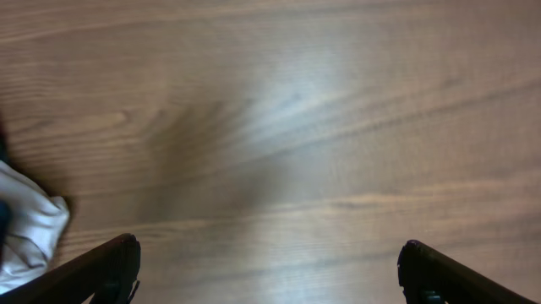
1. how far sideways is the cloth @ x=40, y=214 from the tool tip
Left: 21.1 cm
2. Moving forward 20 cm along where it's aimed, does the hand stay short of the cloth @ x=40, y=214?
No
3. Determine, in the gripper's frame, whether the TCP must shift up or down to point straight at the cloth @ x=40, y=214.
Down
